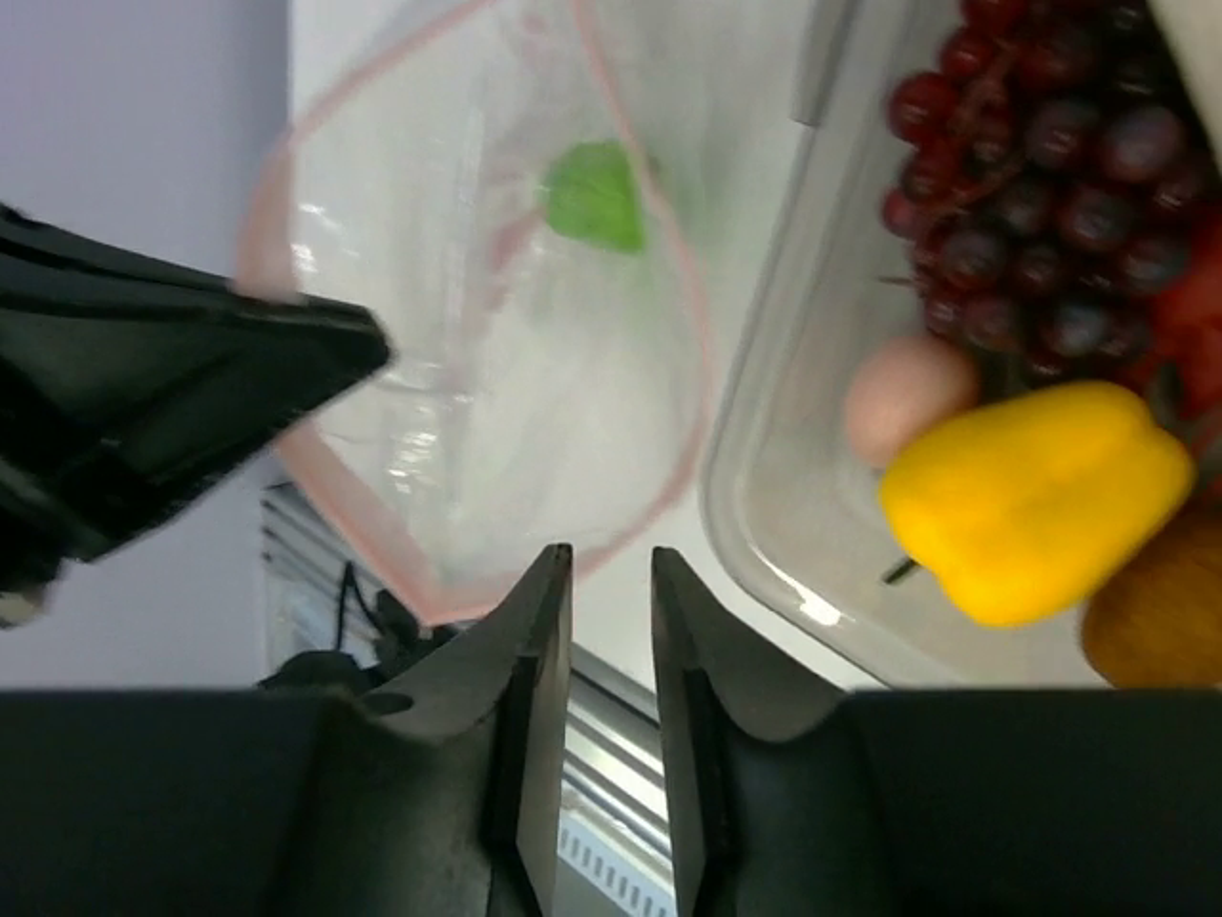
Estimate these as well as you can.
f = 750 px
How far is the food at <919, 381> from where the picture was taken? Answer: 28.2 cm
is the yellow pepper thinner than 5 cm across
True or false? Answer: False
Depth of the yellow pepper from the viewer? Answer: 23.8 cm
